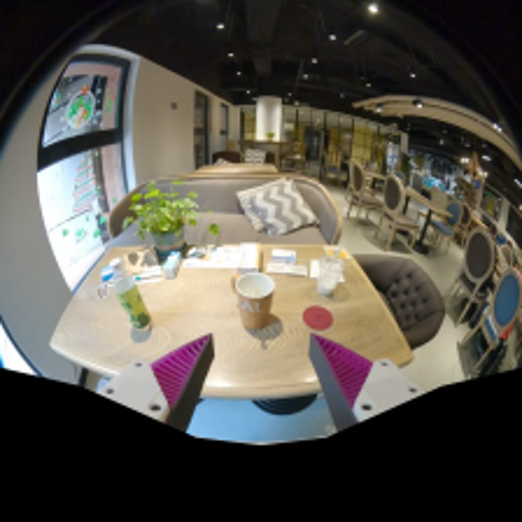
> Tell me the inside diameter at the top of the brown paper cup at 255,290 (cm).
8.0 cm
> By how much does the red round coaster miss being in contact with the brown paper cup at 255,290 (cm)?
9.9 cm
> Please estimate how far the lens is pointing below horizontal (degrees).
35 deg
